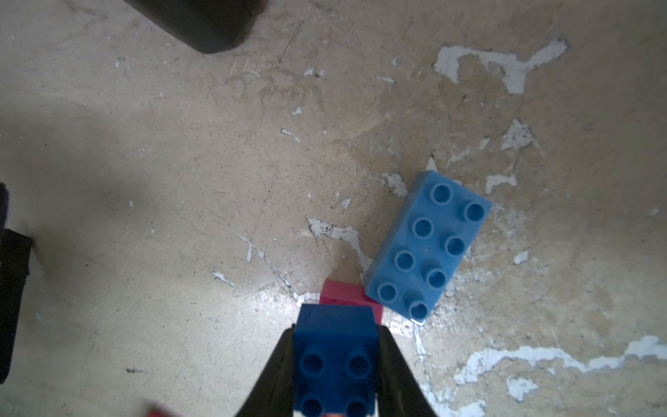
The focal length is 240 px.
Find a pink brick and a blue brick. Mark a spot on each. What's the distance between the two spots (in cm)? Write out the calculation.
Pink brick: pixel (339, 293), depth ≈ 12.1 cm
Blue brick: pixel (443, 213), depth ≈ 10.8 cm
Difference across the image ≈ 6.1 cm
Depth difference = 12.1 - 10.8 = 1.3 cm
Straight-line distance = sqrt(difference across the image^2 + depth difference^2) = sqrt(6.1^2 + 1.3^2) = 6.2 cm
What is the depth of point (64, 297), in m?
0.153
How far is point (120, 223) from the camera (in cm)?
14.5
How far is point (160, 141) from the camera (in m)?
0.138
